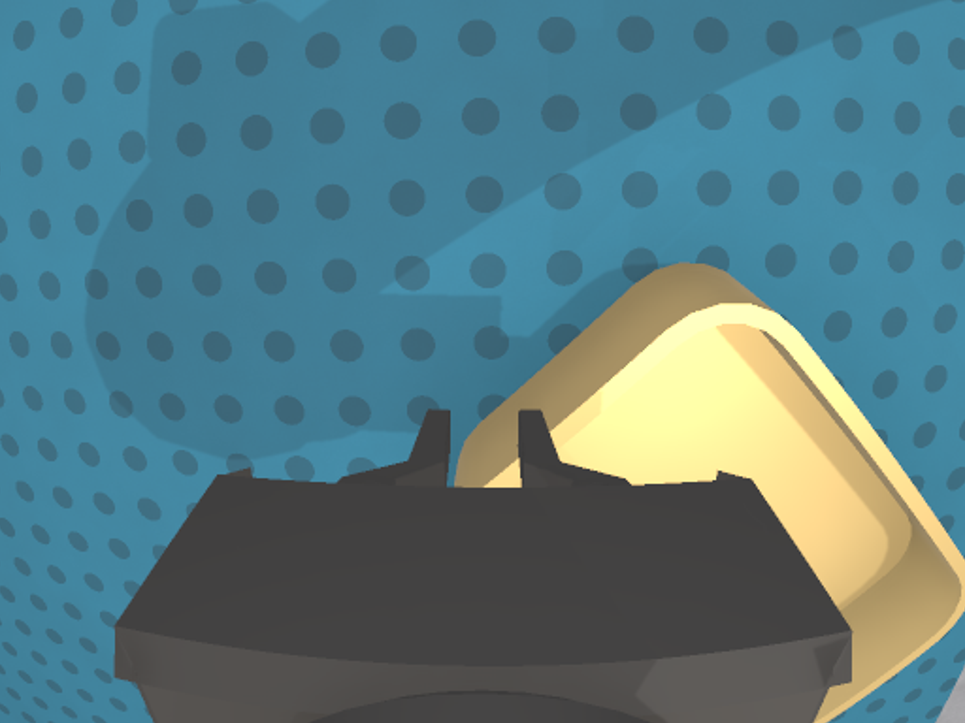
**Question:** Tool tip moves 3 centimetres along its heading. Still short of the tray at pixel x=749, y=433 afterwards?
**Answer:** yes

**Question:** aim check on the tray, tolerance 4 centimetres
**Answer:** no

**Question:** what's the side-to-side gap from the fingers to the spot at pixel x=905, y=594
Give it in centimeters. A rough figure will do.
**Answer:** 16 right

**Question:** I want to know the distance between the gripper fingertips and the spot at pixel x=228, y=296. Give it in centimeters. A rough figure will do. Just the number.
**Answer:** 10

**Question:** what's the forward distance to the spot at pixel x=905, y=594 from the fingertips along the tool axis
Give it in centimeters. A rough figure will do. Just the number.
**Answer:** 3

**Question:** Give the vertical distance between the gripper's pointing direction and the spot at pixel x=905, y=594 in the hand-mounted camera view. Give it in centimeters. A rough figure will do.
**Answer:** 9 down

